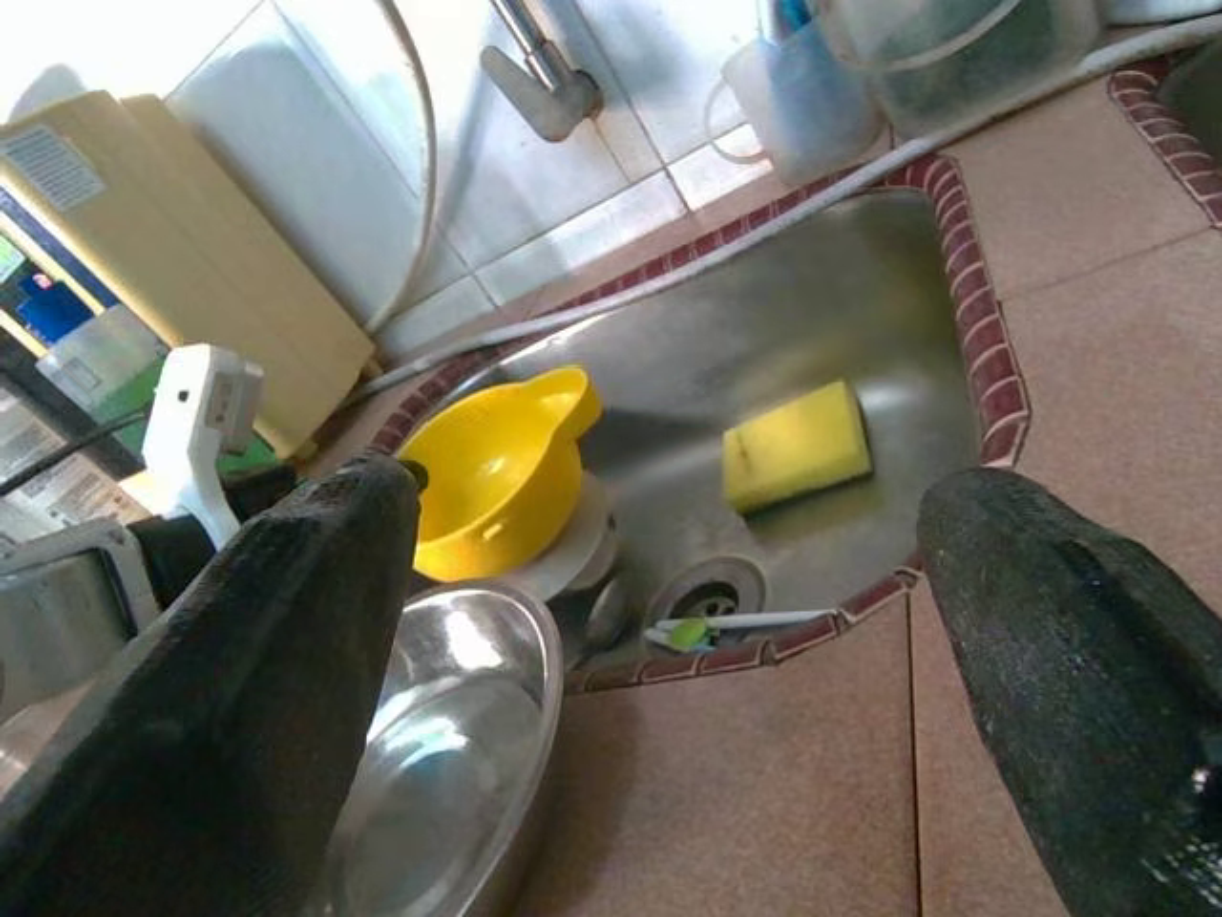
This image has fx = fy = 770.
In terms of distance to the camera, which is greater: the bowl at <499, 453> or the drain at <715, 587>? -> the drain
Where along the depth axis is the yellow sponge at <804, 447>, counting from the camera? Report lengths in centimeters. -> 50.2 centimeters
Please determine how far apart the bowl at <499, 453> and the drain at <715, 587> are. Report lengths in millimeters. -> 176 millimeters
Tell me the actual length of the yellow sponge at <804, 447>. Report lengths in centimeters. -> 9.7 centimeters
